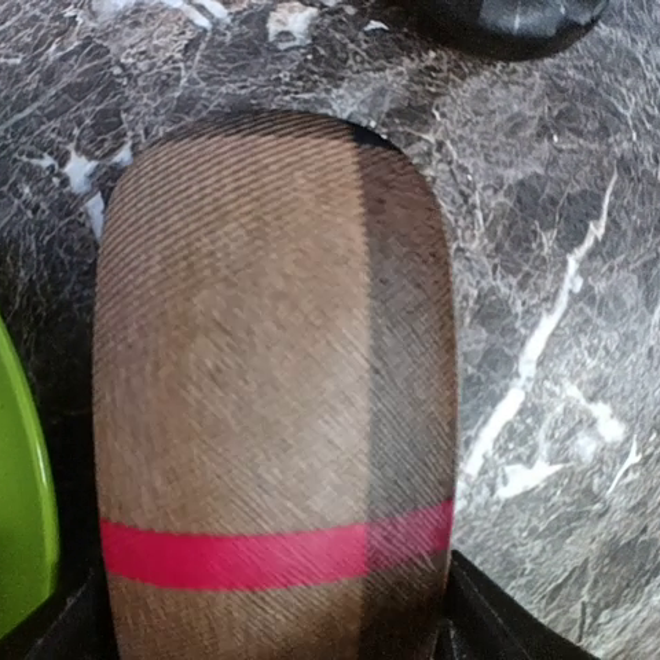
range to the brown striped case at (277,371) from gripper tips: 5.5 cm
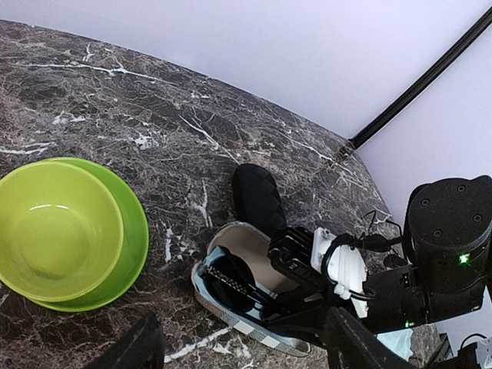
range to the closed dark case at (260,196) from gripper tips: 25.1 cm
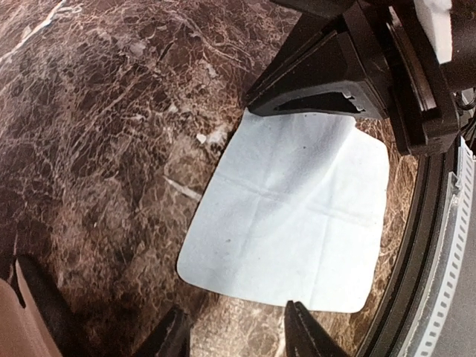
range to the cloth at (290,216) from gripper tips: 7.5 cm
